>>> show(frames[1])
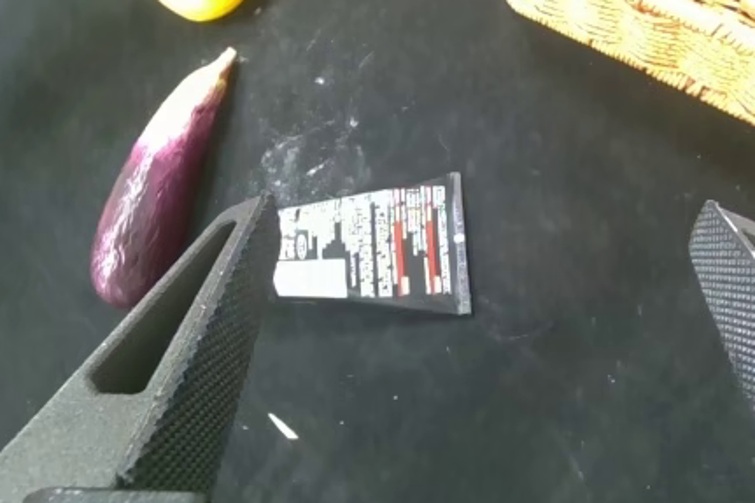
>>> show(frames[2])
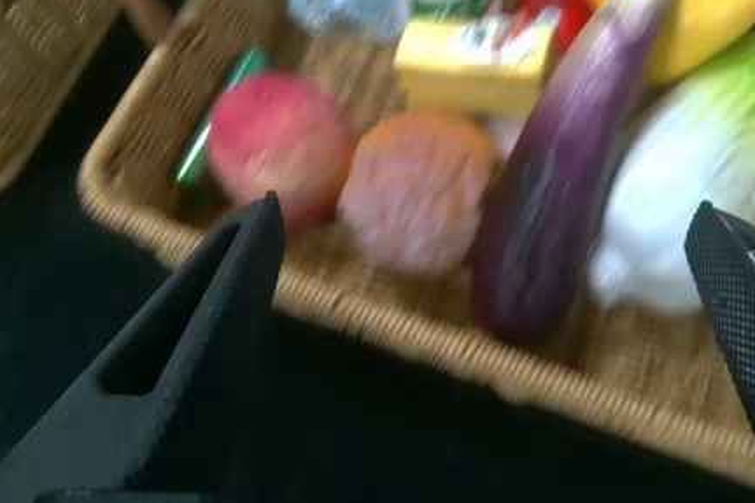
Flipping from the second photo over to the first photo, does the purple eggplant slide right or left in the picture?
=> left
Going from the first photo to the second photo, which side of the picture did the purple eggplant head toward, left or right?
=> right
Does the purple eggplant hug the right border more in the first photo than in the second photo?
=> no
